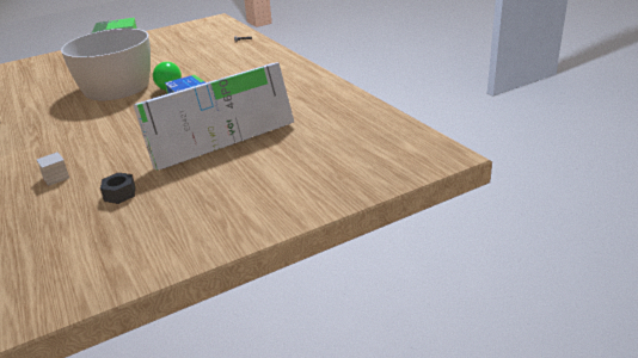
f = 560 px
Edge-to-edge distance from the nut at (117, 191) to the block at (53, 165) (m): 0.06
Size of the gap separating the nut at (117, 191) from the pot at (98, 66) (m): 0.24
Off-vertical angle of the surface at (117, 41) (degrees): 7
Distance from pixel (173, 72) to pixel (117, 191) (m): 0.29
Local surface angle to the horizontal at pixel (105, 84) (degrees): 77
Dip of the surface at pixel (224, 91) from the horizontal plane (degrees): 71
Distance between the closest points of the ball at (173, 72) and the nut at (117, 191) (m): 0.24
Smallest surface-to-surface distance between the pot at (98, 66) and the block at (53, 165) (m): 0.19
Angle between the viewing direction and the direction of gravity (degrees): 57
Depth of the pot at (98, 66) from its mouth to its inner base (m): 0.07
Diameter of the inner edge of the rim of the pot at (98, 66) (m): 0.12
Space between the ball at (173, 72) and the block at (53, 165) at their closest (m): 0.21
